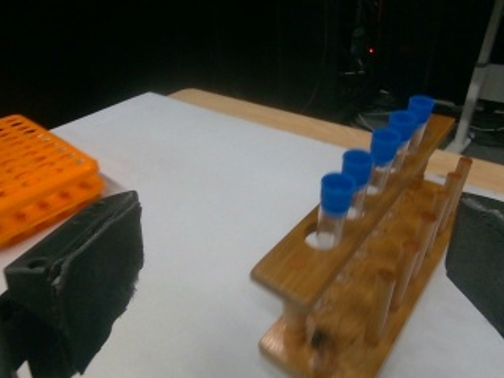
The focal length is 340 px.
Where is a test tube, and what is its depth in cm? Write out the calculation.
Location: (337, 185)
Opposite edges: (318, 209), (345, 212)
Size in pixels = sqrt((345 - 318)^2 + (212 - 209)^2) = 27 px
Real size ≈ 1.3 cm
Depth = focal length * real size / size in pixels = 340 * 1.3 / 27 = 16.4 cm
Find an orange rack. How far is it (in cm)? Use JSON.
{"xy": [13, 177], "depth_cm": 34.3}
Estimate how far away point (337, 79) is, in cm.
165.0
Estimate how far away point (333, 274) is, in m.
0.173
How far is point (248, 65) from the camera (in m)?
1.652
